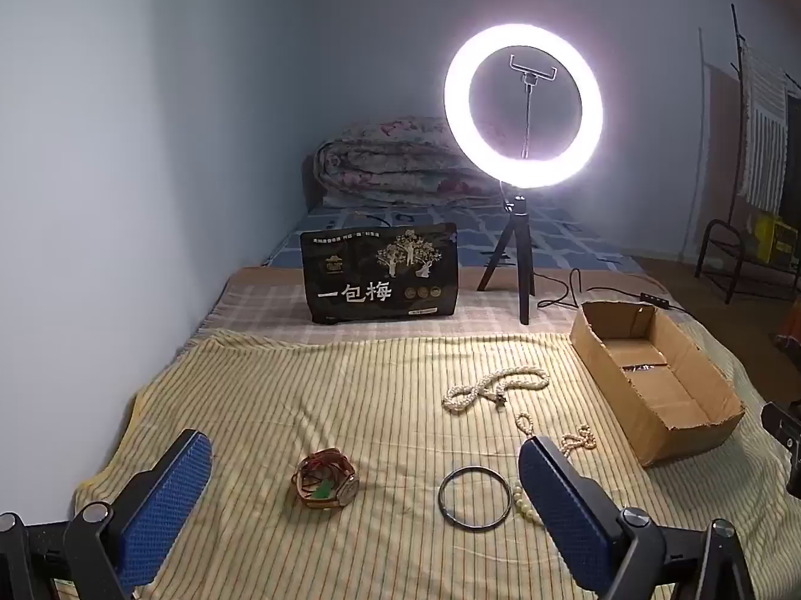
> depth from camera for the cardboard box at 673,405
Around 0.356 metres.
> If I'm looking through this camera, how far away is the black printed bag?
Around 0.557 metres.
> What size is the black printed bag along its longest edge?
Around 0.236 metres.
> Measure the width of the black printed bag from the image.
Around 0.142 metres.
